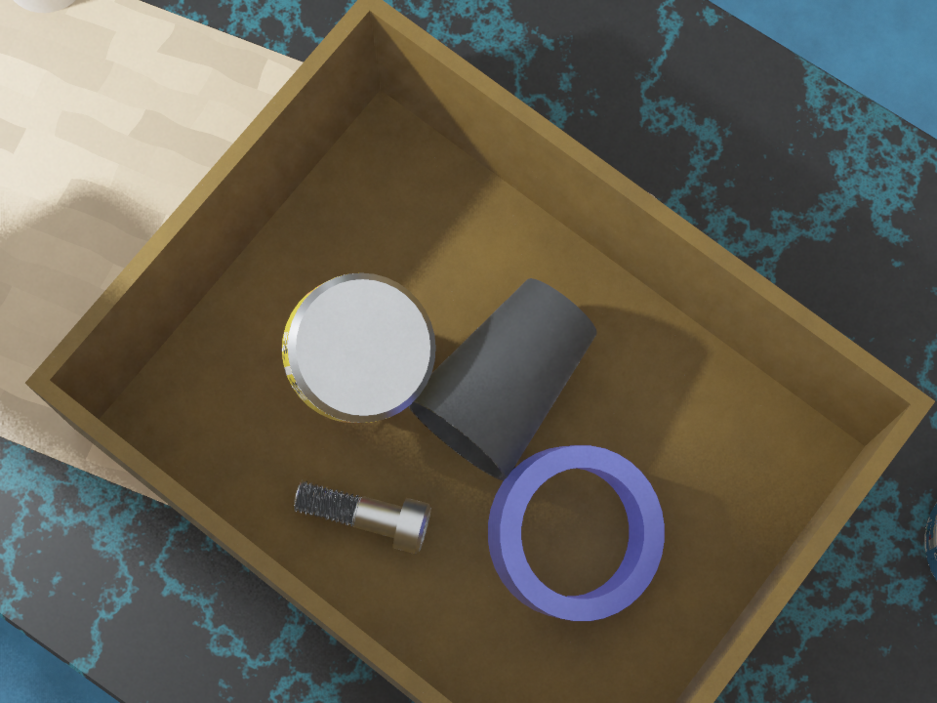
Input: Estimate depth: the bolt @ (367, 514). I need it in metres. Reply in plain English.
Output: The estimated depth of the bolt @ (367, 514) from the camera is 1.037 metres.
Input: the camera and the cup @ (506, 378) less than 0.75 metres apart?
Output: No.
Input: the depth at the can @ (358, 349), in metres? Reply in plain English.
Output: From where the picture was taken, the can @ (358, 349) is about 0.988 metres away.
